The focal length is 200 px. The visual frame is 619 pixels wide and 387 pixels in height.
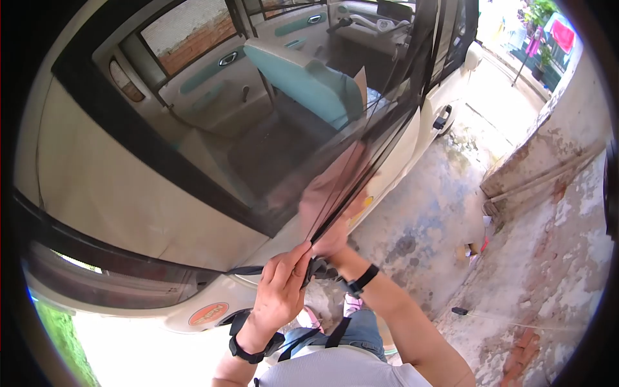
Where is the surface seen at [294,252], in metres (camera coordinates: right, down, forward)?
(-0.030, 0.087, 0.269)

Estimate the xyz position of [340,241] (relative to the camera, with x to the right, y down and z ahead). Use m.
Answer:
(0.049, 0.103, 0.394)

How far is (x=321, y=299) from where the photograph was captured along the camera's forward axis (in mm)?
1146

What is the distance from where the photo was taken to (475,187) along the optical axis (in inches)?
48.49

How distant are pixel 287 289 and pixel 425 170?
1.481 metres

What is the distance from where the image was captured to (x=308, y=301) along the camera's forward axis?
116.2 centimetres

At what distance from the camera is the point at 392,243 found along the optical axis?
4.023ft

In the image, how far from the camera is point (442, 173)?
134.8 cm

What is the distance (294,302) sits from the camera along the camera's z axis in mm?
248

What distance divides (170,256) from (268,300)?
0.703 feet

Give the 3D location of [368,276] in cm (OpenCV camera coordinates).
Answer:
(10.5, 17.2, 36.6)

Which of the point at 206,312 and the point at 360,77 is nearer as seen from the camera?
the point at 206,312

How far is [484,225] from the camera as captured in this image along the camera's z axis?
110.8cm

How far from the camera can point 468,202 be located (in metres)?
1.208

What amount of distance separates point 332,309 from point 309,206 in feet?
3.422

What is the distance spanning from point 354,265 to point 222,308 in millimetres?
339

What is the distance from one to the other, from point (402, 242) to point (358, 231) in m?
0.317

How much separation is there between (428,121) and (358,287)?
56.3cm

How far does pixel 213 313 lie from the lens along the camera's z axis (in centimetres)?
37.8
